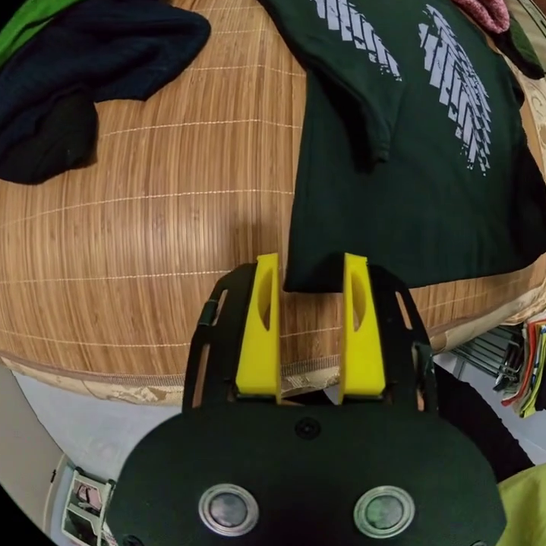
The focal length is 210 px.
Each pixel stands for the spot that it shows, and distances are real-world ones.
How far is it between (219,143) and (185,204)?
73mm

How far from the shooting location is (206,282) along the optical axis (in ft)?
0.71

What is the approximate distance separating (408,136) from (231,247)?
0.29 m

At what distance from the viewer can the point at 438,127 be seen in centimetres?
22.6

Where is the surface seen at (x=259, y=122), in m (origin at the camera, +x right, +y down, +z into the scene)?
(-0.021, -0.162, 0.199)

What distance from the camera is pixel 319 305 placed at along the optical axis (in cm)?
23.8

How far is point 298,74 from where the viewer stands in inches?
7.57

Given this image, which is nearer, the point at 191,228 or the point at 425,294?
the point at 191,228

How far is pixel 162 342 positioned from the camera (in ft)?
0.72

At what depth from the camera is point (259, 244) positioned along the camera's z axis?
21.8 cm

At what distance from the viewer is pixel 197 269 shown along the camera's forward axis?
21.5 cm

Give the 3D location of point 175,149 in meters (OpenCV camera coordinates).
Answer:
(-0.107, -0.126, 0.193)

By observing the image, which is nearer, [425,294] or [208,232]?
[208,232]

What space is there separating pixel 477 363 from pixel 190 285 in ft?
5.32

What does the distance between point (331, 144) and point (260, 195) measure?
10.4 cm

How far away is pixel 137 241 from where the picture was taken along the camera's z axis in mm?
201

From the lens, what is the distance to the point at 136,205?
196 mm

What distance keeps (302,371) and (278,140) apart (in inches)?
10.67

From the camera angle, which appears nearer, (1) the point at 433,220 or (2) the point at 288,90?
(2) the point at 288,90

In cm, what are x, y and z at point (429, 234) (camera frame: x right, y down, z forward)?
(22.4, -5.5, 24.8)

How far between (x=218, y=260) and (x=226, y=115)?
158 mm
